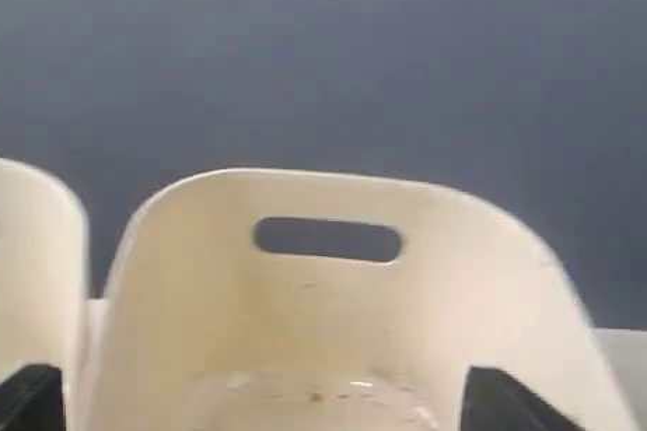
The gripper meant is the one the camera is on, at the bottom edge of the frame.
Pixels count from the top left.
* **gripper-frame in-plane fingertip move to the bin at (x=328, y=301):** right 1in; down 4in
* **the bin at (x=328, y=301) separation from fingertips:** 10in
